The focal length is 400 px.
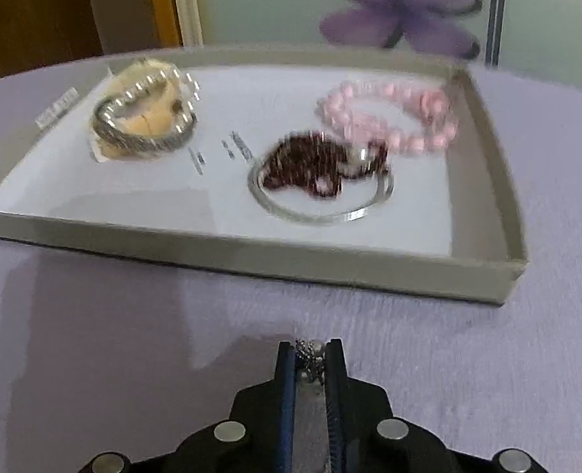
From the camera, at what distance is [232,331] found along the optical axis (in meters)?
0.148

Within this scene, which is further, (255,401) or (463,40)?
(463,40)

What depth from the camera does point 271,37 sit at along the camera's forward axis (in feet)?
2.199

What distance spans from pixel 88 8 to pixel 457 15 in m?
1.709

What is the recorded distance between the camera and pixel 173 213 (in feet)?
0.642

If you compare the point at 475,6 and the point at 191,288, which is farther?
the point at 475,6

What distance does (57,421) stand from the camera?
12.2 centimetres

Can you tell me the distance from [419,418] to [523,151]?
18.8 cm

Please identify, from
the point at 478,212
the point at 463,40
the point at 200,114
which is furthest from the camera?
the point at 463,40

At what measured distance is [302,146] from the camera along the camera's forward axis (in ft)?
0.698

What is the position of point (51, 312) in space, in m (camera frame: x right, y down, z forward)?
(-0.112, 0.034, 0.158)

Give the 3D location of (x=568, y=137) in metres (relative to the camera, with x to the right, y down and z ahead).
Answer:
(0.203, -0.076, 0.234)

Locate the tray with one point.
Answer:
(241,258)

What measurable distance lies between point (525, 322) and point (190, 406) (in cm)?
13.4

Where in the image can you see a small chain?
(309, 361)

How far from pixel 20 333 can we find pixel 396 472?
0.558ft

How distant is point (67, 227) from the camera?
163 mm

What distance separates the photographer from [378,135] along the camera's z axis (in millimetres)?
222

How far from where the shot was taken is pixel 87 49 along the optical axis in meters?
1.560
